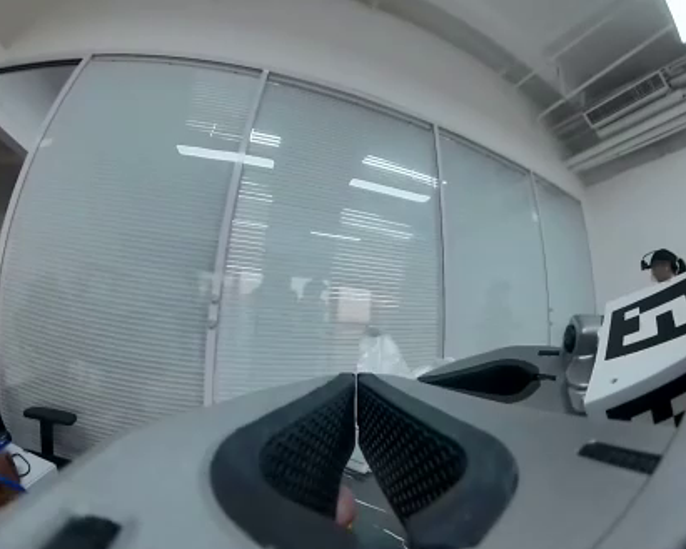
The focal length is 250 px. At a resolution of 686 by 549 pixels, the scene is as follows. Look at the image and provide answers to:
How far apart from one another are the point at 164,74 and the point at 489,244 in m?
2.101

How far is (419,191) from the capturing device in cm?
130.4

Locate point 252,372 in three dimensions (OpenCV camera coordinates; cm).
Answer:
(-36.0, 39.8, 95.9)

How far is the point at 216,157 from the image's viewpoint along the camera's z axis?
0.986m

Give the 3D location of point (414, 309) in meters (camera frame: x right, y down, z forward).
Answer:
(0.353, 0.177, 1.214)

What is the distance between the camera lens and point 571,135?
1987mm

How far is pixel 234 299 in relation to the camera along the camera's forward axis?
96.7 cm

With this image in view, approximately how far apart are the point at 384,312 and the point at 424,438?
111.7cm

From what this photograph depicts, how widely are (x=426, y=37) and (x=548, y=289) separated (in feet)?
7.536

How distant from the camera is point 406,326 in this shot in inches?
46.81

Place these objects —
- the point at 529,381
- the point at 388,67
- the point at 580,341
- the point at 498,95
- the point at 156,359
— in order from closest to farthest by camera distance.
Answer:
the point at 580,341 → the point at 529,381 → the point at 156,359 → the point at 388,67 → the point at 498,95

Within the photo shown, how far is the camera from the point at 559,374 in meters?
0.130

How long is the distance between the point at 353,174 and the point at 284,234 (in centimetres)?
46.3

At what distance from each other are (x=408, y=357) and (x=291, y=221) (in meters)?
0.843

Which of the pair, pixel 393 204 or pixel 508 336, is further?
pixel 508 336

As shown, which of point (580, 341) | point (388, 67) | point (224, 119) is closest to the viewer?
point (580, 341)

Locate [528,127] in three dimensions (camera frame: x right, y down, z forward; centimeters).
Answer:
(176.4, -137.3, 181.1)

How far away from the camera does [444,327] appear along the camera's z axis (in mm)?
1251

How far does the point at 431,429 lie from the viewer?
0.205ft

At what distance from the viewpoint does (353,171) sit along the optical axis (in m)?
1.189

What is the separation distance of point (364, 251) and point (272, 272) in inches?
16.81

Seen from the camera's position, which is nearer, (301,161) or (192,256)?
(192,256)

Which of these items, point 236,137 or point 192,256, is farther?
point 236,137
